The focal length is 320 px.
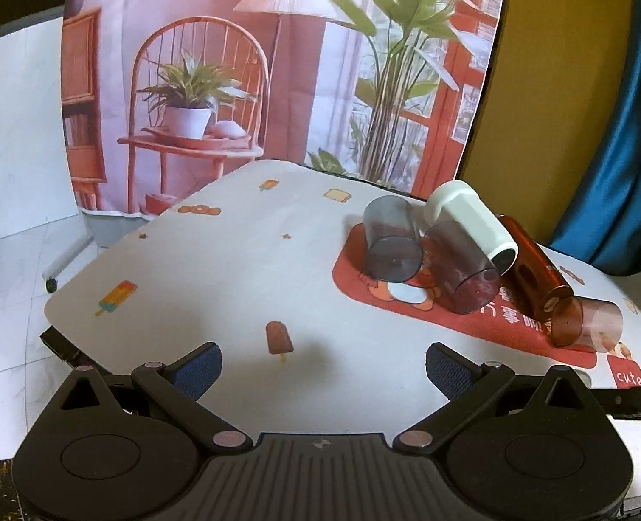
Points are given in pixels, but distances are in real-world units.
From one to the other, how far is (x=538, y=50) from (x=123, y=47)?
100.1 centimetres

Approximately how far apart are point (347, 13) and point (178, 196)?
666 millimetres

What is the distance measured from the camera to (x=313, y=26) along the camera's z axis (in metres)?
0.561

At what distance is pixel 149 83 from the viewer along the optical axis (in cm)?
65.2

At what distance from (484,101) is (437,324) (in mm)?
589

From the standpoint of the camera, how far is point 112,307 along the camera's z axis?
0.808 ft

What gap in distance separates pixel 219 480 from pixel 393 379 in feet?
0.715

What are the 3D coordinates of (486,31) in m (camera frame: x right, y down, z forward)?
(0.372, -0.524, 0.504)

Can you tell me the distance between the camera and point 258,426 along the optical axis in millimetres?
192

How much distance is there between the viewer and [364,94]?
2.120 feet

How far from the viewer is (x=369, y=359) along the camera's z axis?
0.255 m

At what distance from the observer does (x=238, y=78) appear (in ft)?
2.121

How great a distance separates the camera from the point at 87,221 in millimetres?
942

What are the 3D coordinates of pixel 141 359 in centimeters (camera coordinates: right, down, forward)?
(-14.2, 7.7, 21.4)

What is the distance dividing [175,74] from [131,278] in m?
0.630

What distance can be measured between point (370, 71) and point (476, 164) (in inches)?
12.80

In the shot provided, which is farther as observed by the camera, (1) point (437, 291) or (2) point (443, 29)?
(2) point (443, 29)

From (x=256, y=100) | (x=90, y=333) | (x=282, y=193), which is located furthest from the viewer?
(x=256, y=100)

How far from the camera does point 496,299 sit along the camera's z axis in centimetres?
35.3

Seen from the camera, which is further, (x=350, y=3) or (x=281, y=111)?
(x=281, y=111)

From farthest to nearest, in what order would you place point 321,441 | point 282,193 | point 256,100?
point 256,100
point 282,193
point 321,441

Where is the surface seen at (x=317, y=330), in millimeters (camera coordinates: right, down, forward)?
(-3, 61, 272)

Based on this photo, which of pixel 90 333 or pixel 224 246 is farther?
pixel 224 246
